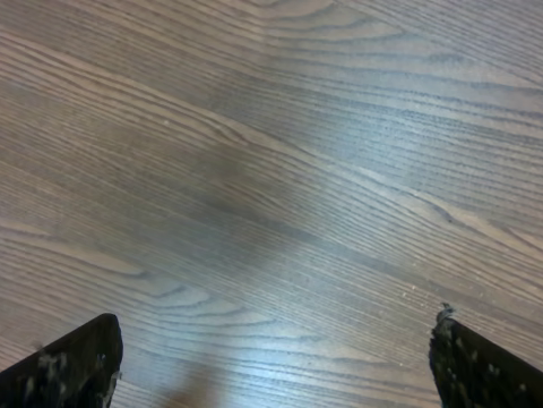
the spot at pixel (138, 209) depth: 35cm.
range to the spot at pixel (285, 76): 32cm.
front-most of the spot at pixel (60, 257), the spot at pixel (75, 390): The spot at pixel (75, 390).
camera range to the spot at pixel (369, 264): 34cm.
depth reading for the spot at pixel (274, 125): 33cm.
